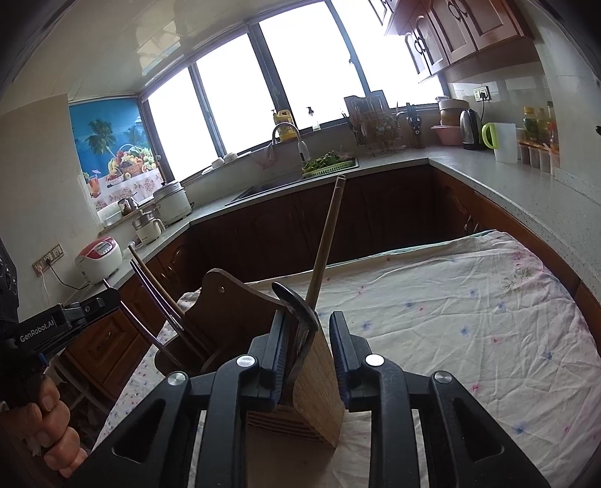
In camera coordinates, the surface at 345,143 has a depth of 1.4 m.
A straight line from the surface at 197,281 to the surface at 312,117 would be 1.4 m long.
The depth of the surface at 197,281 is 1.4 m.
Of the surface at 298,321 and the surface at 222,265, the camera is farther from the surface at 222,265.
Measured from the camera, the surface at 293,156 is 1.5 m away.
